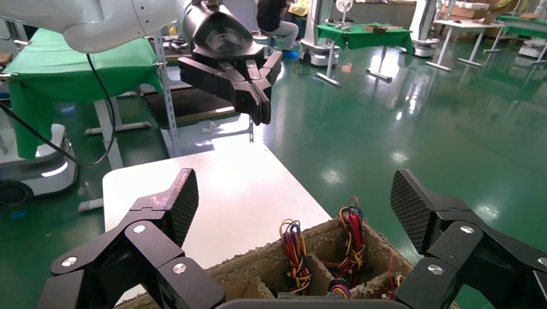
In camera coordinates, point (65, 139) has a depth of 1.82 m.
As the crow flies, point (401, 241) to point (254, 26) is 4.70 m.
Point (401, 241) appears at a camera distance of 1.62 m.
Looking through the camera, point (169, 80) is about 1.47 m away.
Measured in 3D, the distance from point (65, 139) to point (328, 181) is 1.70 m.
